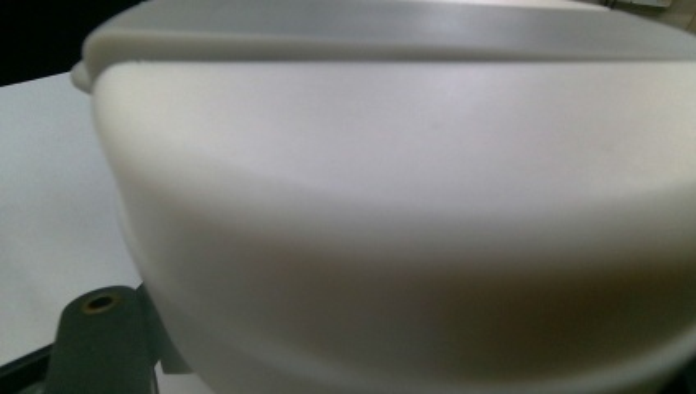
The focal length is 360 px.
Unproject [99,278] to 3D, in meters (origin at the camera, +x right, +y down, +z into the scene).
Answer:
(-0.111, 0.036, 0.158)

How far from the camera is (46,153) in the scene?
9.27 inches

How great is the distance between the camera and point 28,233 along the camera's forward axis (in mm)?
178

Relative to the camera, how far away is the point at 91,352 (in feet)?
0.149

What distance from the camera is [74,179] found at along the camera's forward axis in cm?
21.4

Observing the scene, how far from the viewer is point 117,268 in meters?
0.163

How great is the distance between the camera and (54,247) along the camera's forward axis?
0.172m

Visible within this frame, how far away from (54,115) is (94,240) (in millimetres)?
170

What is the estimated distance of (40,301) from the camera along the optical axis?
14.8 cm

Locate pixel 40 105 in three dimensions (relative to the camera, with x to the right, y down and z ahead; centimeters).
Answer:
(-25.3, -7.5, 29.2)

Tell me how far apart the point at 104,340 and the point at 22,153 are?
26.6 centimetres

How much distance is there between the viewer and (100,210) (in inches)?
7.59

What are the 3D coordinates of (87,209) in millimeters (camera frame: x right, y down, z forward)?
(-142, 7, 193)

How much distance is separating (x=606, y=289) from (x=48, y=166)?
288 millimetres

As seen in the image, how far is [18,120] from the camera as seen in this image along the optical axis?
0.888 ft
